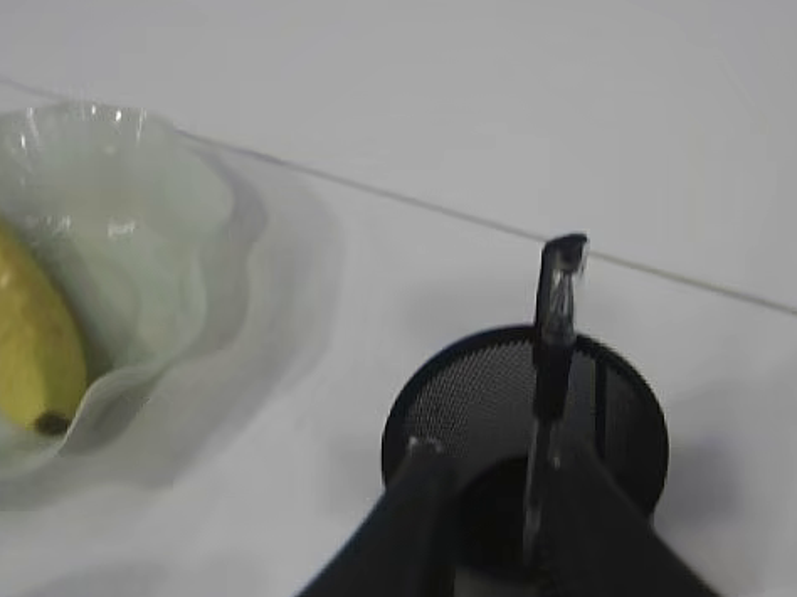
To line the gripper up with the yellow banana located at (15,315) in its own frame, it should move 207 mm to the left and 89 mm down.
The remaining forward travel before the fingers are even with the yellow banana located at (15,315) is 238 mm.
